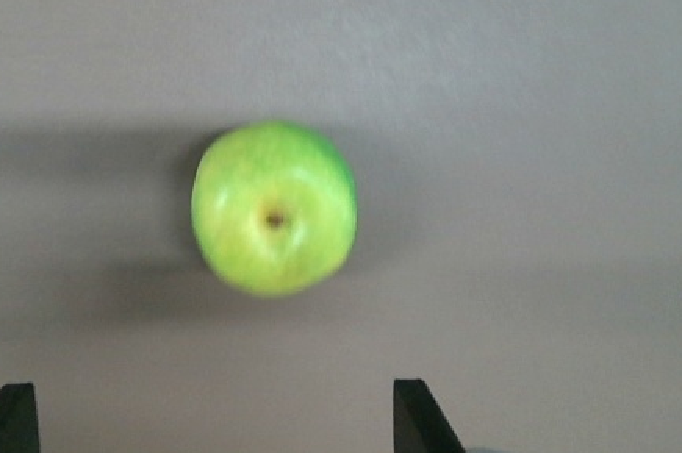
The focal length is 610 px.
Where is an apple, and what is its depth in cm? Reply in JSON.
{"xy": [274, 189], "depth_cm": 26.8}
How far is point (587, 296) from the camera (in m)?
0.333
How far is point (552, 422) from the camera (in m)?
0.342
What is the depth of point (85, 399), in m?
0.346
